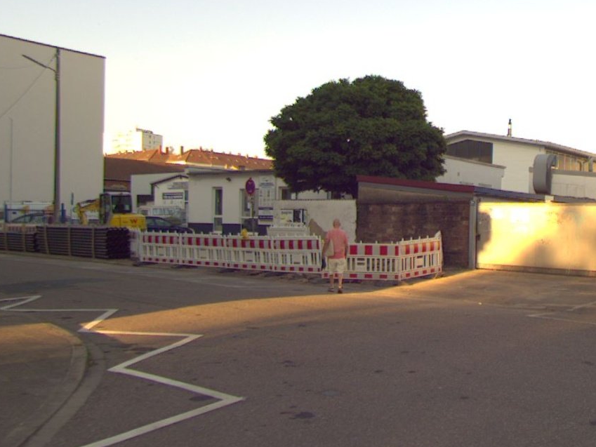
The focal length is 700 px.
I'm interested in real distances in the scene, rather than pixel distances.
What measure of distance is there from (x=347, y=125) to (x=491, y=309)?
13927 mm

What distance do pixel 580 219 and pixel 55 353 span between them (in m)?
15.1

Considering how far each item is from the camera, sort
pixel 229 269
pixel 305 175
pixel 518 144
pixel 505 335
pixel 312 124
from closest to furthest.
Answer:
pixel 505 335, pixel 229 269, pixel 312 124, pixel 305 175, pixel 518 144

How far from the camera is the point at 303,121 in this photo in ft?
88.0

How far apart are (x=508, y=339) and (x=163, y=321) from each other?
512cm

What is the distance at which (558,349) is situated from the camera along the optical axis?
8006 mm

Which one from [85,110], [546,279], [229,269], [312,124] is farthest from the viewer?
[85,110]

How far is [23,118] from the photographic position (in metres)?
59.5

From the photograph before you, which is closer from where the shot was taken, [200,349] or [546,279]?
[200,349]

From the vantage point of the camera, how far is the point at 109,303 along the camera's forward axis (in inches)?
504

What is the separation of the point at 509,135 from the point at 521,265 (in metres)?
26.5

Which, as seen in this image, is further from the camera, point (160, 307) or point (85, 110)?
point (85, 110)

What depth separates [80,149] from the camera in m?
62.8

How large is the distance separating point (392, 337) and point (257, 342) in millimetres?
1717

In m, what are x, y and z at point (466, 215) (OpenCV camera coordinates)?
(5.23, -0.26, 21.13)

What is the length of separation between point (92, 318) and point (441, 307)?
598cm

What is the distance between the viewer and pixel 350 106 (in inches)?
1017

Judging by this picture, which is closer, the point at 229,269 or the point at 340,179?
the point at 229,269

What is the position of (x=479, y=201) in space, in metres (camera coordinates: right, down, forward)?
(5.62, -0.64, 21.01)

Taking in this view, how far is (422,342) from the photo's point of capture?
28.1ft

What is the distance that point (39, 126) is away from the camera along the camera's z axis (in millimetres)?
60362

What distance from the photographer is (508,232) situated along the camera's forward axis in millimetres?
20344

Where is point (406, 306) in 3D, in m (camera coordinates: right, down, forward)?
(1.99, 1.46, 12.59)
